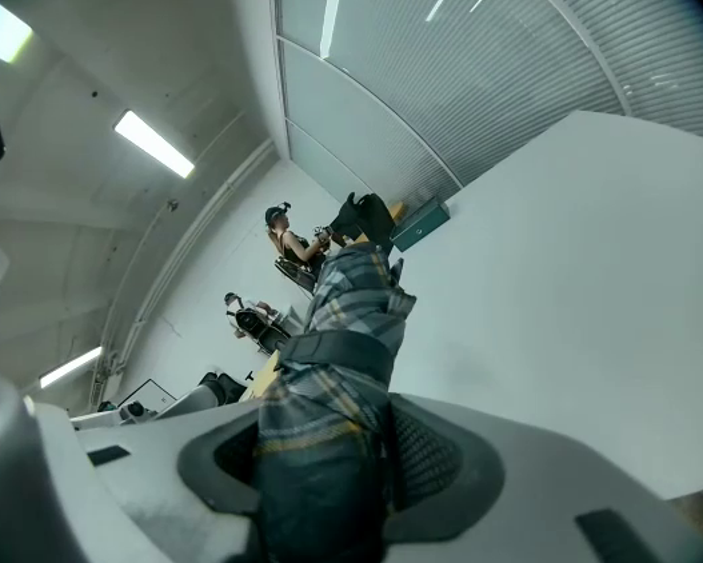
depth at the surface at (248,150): 2.8 metres
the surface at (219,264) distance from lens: 2.9 metres
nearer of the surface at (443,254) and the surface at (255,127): The surface at (443,254)
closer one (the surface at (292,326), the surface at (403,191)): The surface at (403,191)
